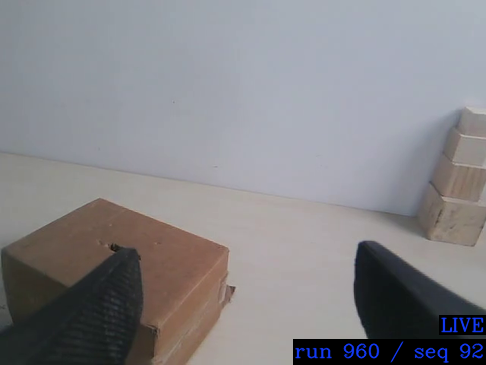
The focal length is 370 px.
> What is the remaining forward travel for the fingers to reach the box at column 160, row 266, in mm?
The box at column 160, row 266: 223mm.
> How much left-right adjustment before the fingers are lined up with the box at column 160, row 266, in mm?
That's 81mm to the left.
